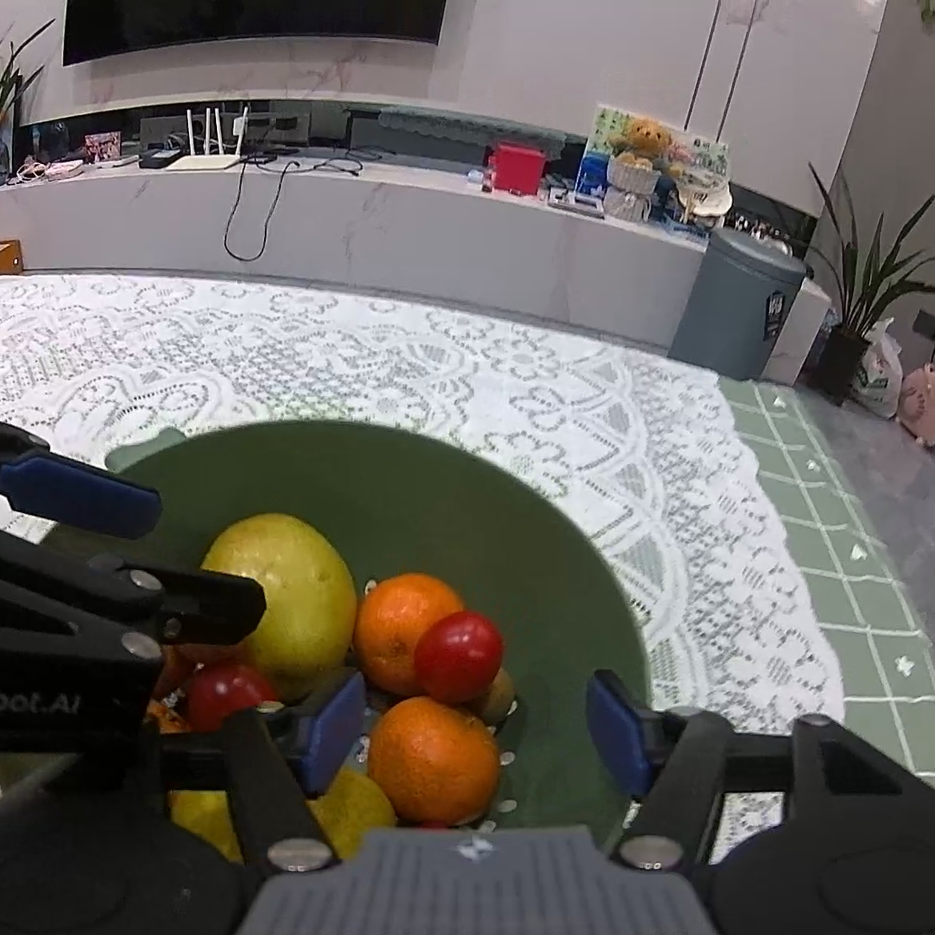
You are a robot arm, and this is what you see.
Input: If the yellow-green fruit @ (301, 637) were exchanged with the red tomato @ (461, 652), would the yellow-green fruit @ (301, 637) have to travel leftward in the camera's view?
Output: No
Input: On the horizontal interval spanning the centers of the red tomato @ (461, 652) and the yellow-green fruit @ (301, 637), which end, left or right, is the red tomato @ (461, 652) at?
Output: Right
